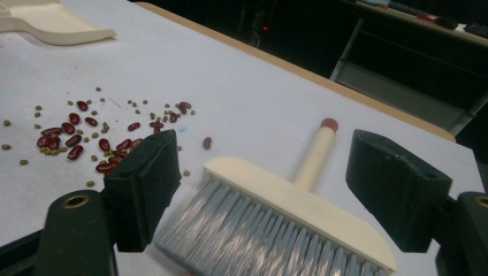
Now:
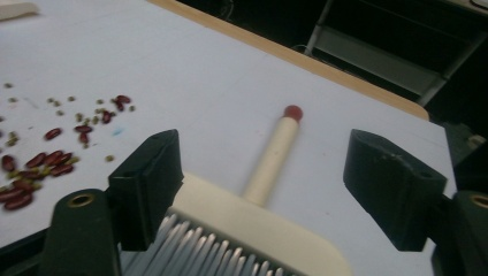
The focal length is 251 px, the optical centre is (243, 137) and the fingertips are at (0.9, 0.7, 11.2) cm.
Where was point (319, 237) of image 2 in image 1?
[362, 219]
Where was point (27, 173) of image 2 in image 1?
[118, 152]
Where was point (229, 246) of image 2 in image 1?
[284, 220]
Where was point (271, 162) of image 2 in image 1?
[314, 160]
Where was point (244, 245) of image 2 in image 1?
[298, 219]
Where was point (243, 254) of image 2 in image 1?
[296, 227]
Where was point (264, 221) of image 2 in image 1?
[314, 202]
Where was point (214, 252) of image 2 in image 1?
[272, 224]
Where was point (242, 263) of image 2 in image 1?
[296, 235]
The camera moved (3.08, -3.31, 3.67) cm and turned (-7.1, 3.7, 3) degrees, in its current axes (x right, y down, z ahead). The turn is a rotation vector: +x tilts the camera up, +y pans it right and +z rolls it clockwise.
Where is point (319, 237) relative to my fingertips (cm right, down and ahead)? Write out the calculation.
Match in image 1: (362, 219)
Lens distortion: small
Corrected for the turn = (362, 219) rotated by (7.1, -3.7, -3) degrees = (343, 179)
Parallax in y = 179 − 237 = -58 px
Pixels from centre = 179 − 137 = 42 px
Depth = (focal length × move down − pixels from centre × move ahead) / parallax = (251 × (-3.31) − 42 × 3.67) / (-58) = (-830.81 − 154.14) / (-58) = -984.95 / (-58) = 17.0 cm
Right of the camera = (x − centre x) × depth / focal length = (319 − 243) × 17.0 / 251 = 5.1 cm
Down from the camera = (y − centre y) × depth / focal length = (237 − 137) × 17.0 / 251 = 6.8 cm
Offset = (right, down, depth) − fingertips = (5.1, 6.8, 17.0) − (0.9, 0.7, 11.2) = (4.2, 6.1, 5.8) cm
Between the fingers? no
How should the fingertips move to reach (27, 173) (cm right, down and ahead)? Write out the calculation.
Match in image 1: (118, 152)
Lens distortion: small
Corrected for the turn = (118, 152) rotated by (7.1, -3.7, -3) degrees = (97, 128)
Parallax in x = 97 − 27 = 70 px
Pixels from centre = 97 − 243 = -146 px
Depth = (focal length × move right − pixels from centre × move ahead) / parallax = (251 × 3.08 − (-146) × 3.67) / 70 = (773.08 − (-535.82)) / 70 = 1308.9 / 70 = 18.7 cm
Right of the camera ≈ -16.3 cm
Down from the camera ≈ 2.7 cm
Offset = (right, down, depth) − fingertips = (-16.3, 2.7, 18.7) − (0.9, 0.7, 11.2) = (-17.2, 2.0, 7.5) cm
Between the fingers? no
